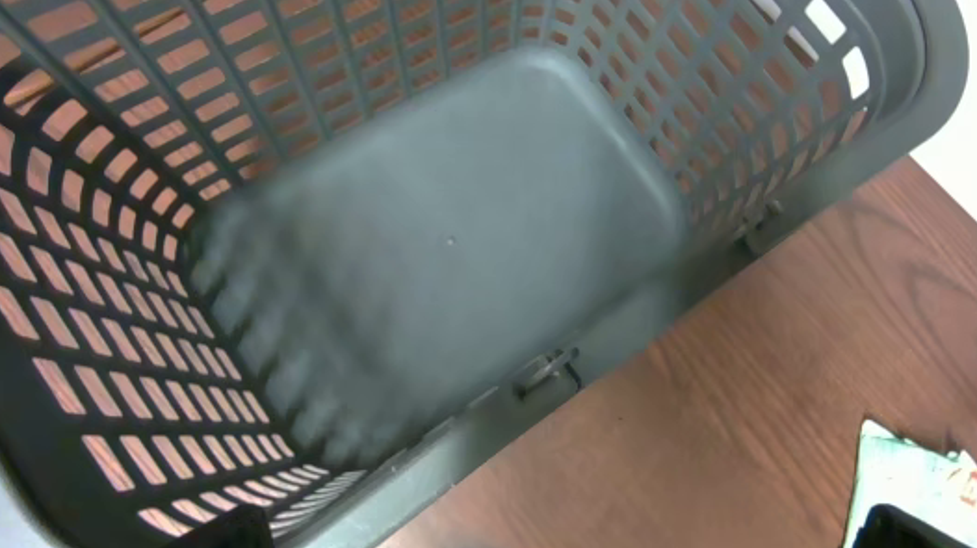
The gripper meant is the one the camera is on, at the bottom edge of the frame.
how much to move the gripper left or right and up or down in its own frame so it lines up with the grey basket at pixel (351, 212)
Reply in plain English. The alignment correction needed for the grey basket at pixel (351, 212) in gripper coordinates is 16.9 centimeters to the left and 5.9 centimeters down.
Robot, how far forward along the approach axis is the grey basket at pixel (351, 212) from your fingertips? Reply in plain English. The forward offset of the grey basket at pixel (351, 212) from the gripper's fingertips along the gripper's axis is 41.1 centimeters.
